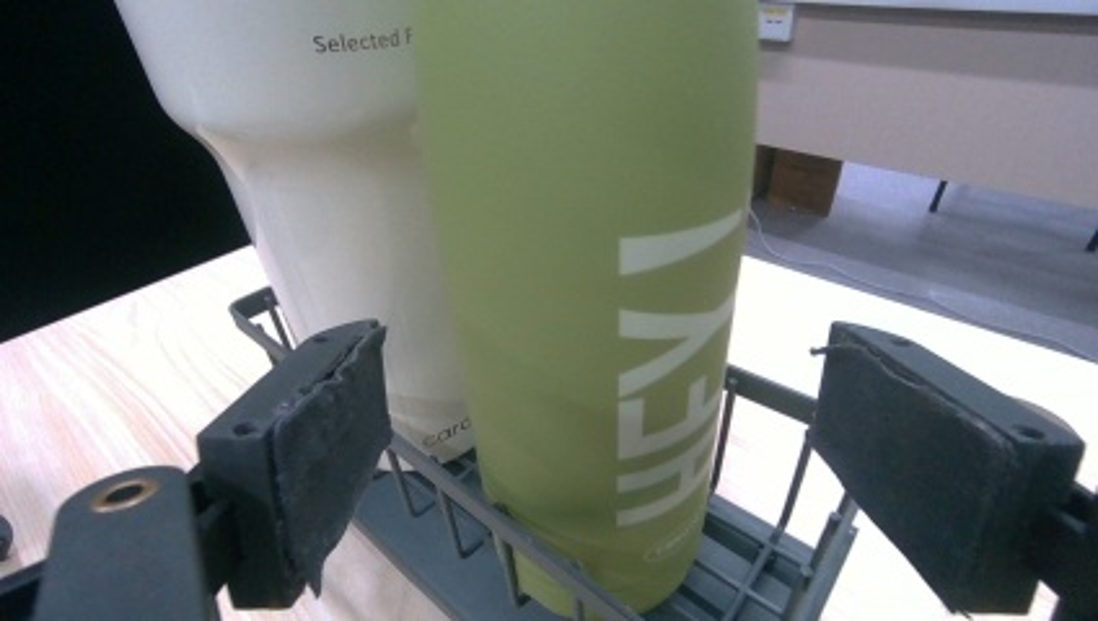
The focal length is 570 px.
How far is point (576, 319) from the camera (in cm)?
10.7
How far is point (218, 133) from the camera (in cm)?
14.2
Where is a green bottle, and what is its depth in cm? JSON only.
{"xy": [589, 94], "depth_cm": 8.6}
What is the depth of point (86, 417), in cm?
32.8
